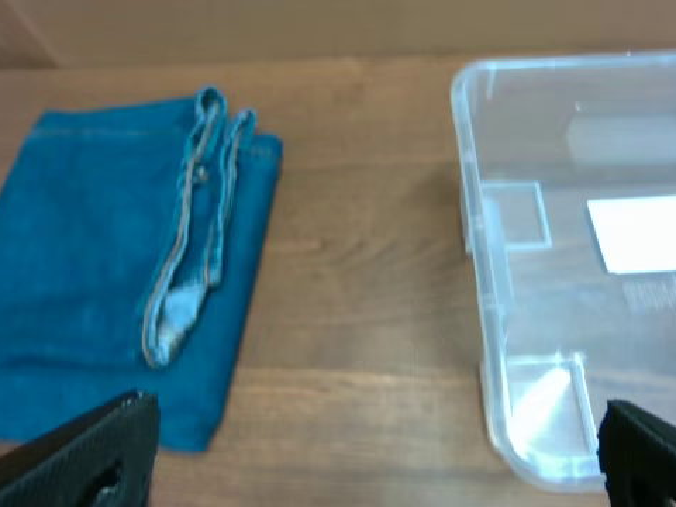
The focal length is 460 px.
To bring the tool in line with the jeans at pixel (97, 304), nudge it left.
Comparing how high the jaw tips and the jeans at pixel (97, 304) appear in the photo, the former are lower.
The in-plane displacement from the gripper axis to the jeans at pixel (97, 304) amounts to 0.217 metres left and 0.118 metres down.
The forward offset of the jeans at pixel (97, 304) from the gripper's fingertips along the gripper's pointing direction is 0.229 metres.
